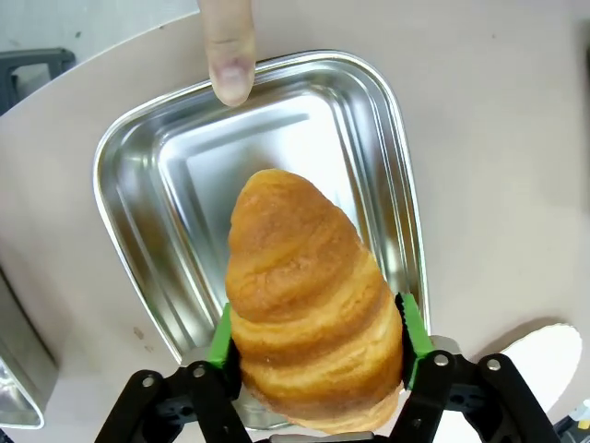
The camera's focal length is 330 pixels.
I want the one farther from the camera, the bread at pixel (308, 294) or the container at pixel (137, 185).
container
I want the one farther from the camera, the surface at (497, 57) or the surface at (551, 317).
surface at (551, 317)
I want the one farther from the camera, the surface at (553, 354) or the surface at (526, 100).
surface at (553, 354)
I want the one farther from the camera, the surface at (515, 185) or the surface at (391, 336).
surface at (515, 185)
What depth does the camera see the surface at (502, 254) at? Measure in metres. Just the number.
0.217
